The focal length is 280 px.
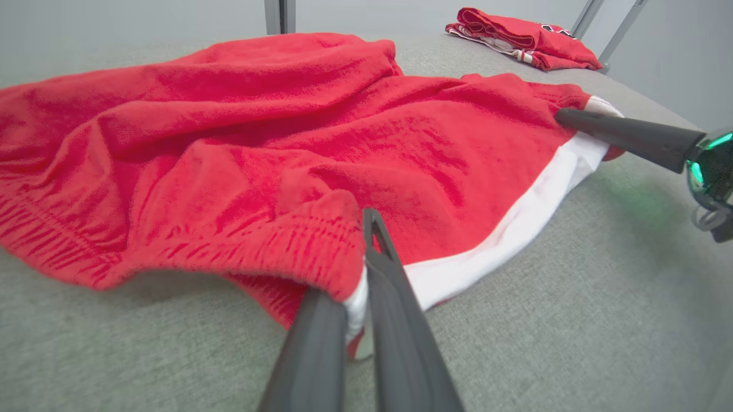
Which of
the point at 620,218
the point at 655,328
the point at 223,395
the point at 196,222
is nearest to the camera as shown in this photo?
the point at 223,395

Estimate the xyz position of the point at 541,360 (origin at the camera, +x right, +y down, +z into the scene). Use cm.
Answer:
(7.8, 6.9, 12.5)

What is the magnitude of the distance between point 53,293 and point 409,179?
0.523 ft

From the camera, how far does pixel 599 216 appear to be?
0.192 metres

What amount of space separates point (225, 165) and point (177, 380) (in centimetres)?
9.0

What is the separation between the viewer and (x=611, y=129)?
17.7 cm

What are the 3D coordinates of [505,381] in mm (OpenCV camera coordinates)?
(58, 73, 118)

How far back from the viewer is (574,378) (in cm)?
12.3

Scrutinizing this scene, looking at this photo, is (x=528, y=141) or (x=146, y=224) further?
(x=528, y=141)

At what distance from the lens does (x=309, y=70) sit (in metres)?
0.177

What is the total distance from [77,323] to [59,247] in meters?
0.032

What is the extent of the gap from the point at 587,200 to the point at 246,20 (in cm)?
66.4

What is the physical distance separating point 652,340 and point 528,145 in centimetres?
12.9

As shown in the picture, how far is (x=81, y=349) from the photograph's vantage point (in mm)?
95

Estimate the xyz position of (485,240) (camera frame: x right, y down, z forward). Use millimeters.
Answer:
(62, 18, 148)

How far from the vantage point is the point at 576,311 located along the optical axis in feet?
0.472

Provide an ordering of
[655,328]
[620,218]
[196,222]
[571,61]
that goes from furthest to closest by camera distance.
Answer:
[571,61] > [620,218] > [655,328] > [196,222]

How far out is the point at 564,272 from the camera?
0.158 metres

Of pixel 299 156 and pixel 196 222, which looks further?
pixel 299 156

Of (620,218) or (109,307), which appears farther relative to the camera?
(620,218)

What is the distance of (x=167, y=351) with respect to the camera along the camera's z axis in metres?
0.100

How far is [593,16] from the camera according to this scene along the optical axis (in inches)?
34.43

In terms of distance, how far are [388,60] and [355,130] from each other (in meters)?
0.074
